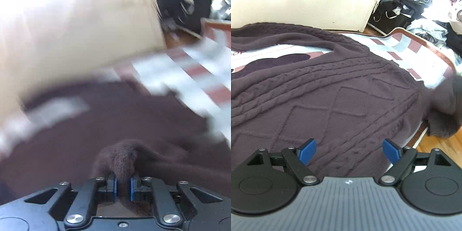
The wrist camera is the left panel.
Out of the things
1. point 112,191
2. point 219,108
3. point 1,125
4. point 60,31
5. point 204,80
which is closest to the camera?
point 112,191

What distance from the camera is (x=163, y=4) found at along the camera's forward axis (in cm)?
57.7

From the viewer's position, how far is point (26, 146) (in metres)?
0.469

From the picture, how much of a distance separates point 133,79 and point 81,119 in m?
0.226

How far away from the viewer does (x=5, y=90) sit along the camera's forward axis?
606mm

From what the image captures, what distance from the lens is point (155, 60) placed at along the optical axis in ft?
1.965

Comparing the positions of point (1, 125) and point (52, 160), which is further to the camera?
point (1, 125)

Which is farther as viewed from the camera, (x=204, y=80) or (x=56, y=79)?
(x=56, y=79)

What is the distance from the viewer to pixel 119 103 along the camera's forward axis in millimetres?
438

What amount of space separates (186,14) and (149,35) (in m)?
0.196

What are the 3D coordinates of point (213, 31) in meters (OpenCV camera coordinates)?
(0.339, -0.312, 0.452)

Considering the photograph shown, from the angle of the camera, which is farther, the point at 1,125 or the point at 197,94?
the point at 1,125

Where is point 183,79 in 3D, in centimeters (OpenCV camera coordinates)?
(20.1, -11.2, 45.5)

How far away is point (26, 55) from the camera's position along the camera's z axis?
54.7cm

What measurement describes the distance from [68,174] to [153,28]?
1.983 ft

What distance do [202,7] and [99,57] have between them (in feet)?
1.494

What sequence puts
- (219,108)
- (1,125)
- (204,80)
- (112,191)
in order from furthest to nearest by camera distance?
1. (1,125)
2. (204,80)
3. (219,108)
4. (112,191)

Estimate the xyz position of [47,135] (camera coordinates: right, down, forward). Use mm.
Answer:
(-204, 55, 459)

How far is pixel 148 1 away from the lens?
0.512 metres

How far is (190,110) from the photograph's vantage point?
350 mm

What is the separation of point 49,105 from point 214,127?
60.0 centimetres

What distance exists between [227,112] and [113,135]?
27.3 cm

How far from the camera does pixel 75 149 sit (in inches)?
15.02
